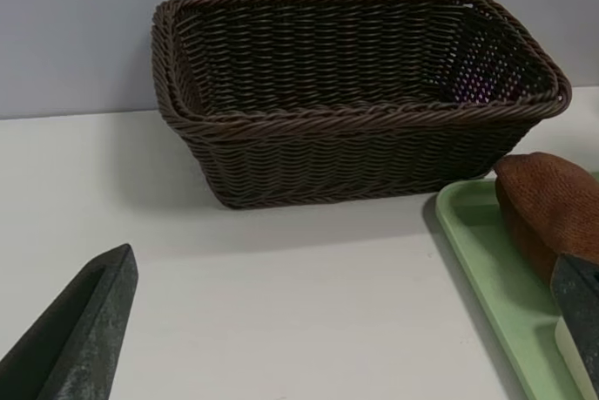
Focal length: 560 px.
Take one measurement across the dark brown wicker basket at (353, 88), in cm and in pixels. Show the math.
True size ≈ 29.7 cm
Opposite edges: (157, 106), (566, 76)
Size in the image = √((566 − 157)² + (106 − 76)²) = 410 px
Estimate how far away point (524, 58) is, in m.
0.446
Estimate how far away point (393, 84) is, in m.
0.553
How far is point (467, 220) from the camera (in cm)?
44.5
